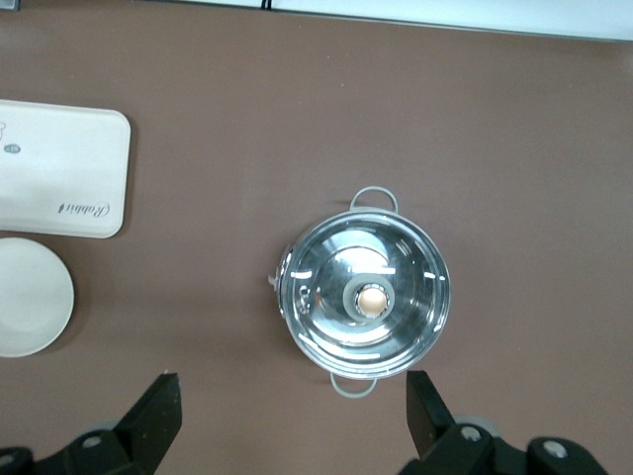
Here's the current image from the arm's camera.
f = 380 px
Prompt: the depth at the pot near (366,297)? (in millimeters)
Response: 503 mm

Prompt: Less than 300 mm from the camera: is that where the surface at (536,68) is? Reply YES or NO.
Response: NO

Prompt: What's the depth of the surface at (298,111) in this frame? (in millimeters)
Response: 675 mm

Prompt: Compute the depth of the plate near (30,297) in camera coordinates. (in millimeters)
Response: 652 mm

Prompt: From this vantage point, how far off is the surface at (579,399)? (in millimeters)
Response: 688 mm

